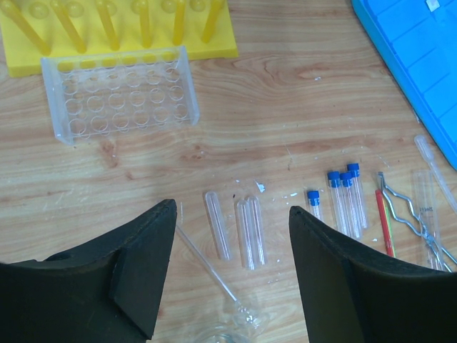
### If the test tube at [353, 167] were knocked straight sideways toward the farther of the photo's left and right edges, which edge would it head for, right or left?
left

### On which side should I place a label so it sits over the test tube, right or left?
right

